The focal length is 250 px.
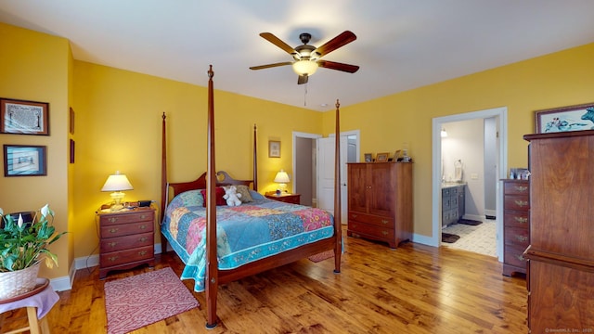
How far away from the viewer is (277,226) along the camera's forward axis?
103 inches

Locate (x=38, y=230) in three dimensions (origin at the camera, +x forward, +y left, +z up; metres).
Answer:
(1.66, 1.73, -0.43)

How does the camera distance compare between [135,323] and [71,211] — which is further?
[71,211]

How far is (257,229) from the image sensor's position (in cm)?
247

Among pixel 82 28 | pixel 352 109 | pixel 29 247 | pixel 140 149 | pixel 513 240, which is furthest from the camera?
pixel 352 109

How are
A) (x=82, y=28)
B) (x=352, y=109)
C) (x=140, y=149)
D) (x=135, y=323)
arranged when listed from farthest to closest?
(x=352, y=109) > (x=140, y=149) > (x=82, y=28) > (x=135, y=323)

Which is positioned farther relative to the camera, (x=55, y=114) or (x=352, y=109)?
(x=352, y=109)

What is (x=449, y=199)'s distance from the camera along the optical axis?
541 cm

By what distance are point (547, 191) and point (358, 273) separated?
2391 millimetres

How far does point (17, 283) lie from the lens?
1.48 meters

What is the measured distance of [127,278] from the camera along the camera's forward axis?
2.92m

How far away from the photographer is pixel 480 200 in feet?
19.6

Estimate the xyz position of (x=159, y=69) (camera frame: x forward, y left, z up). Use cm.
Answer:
(352, 195, 139)

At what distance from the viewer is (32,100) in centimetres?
253

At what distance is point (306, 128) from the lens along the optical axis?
5.75 metres

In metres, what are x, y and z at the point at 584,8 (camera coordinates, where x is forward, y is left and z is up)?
(2.17, -2.51, 1.38)

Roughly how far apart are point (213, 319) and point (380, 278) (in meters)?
1.89

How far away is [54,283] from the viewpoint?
2625mm

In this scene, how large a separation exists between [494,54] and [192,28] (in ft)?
11.5

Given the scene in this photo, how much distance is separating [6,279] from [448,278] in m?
3.82

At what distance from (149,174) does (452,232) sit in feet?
18.4

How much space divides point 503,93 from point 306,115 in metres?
3.51

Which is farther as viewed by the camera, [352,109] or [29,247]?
[352,109]
